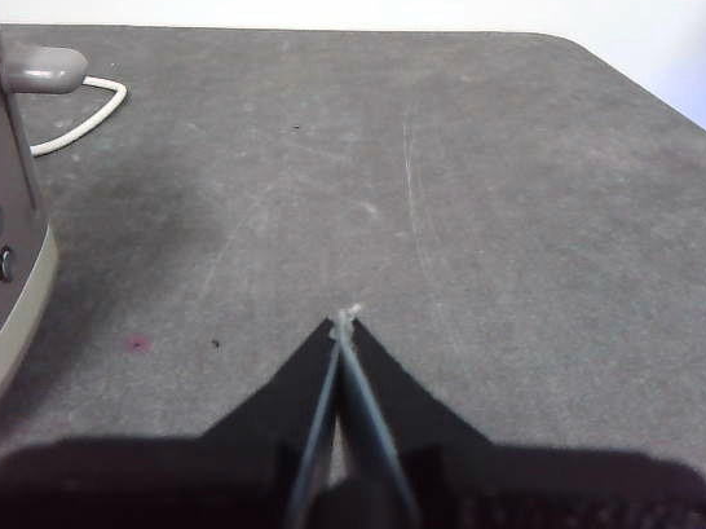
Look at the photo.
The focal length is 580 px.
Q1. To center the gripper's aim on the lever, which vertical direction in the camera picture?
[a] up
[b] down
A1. [a] up

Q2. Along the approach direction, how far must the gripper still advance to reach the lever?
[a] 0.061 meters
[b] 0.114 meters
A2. [b] 0.114 meters

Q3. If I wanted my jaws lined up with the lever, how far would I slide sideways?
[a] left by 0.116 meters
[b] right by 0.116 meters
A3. [a] left by 0.116 meters

